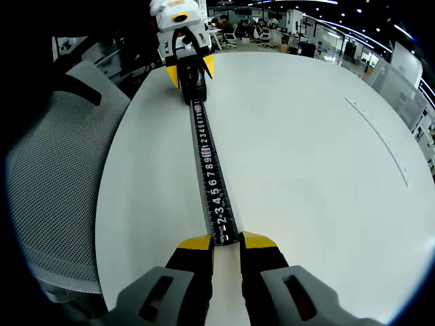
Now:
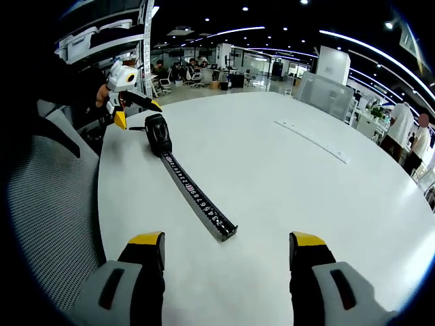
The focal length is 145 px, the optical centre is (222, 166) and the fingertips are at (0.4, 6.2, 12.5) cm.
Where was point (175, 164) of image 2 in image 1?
[203, 115]
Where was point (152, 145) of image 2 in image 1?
[183, 90]
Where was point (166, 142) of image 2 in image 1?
[199, 88]
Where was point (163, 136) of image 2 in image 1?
[195, 80]
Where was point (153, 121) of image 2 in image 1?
[186, 62]
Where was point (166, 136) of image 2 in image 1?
[199, 81]
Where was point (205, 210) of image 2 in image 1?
[211, 194]
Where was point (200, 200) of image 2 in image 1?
[211, 175]
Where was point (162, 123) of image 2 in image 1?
[196, 65]
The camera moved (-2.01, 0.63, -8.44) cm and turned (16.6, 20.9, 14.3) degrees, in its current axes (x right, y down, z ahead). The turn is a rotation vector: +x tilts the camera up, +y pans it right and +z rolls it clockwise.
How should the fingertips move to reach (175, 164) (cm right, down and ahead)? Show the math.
In image 1: (203, 115)
Lens distortion: small
With the camera's turn undone = (203, 115) rotated by (-16.6, -20.9, -14.3) degrees = (138, 169)
Shift in x = 138 - 175 = -37 px
Pixels from centre = 138 - 222 = -84 px
Depth = (focal length · move right - pixels from centre · move ahead) / shift = (145 · (-2.01) - (-84) · (-8.44)) / (-37) = (-291.45 - 708.96) / (-37) = -1000.41 / (-37) = 27.0 cm
Right of the camera ≈ -9.1 cm
Down from the camera ≈ -0.6 cm
Offset = (right, down, depth) - fingertips = (-9.1, -0.6, 27.0) - (0.4, 6.2, 12.5) = (-9.5, -6.8, 14.5) cm
If I closed now, would that point be between the fingertips? no
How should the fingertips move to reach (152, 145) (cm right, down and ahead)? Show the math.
In image 1: (183, 90)
Lens distortion: noticeable, but triangulation still works here
With the camera's turn undone = (183, 90) rotated by (-16.6, -20.9, -14.3) degrees = (110, 148)
Shift in x = 110 - 152 = -42 px
Pixels from centre = 110 - 222 = -112 px
Depth = (focal length · move right - pixels from centre · move ahead) / shift = (145 · (-2.01) - (-112) · (-8.44)) / (-42) = (-291.45 - 945.28) / (-42) = -1236.73 / (-42) = 29.4 cm
Right of the camera ≈ -15.7 cm
Down from the camera ≈ -4.8 cm
Offset = (right, down, depth) - fingertips = (-15.7, -4.8, 29.4) - (0.4, 6.2, 12.5) = (-16.1, -11.0, 16.9) cm
If I closed now, would that point be between the fingertips? no
